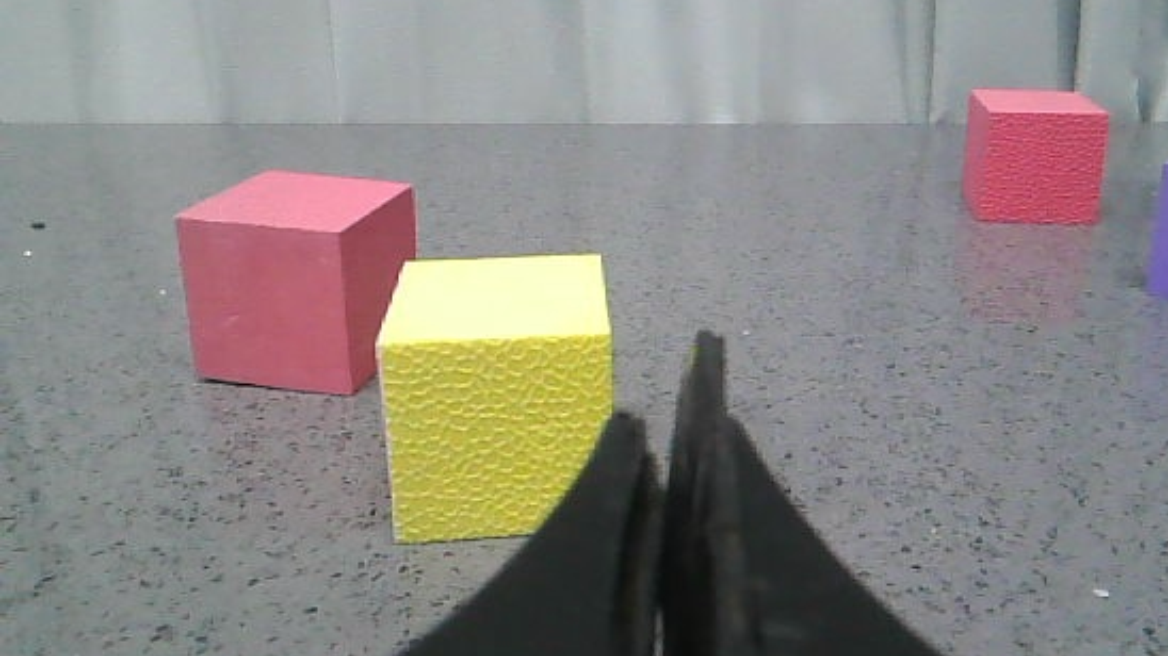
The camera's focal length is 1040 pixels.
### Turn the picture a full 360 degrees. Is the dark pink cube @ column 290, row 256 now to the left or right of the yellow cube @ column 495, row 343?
left

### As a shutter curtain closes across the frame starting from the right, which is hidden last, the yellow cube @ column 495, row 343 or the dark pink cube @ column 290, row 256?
the dark pink cube

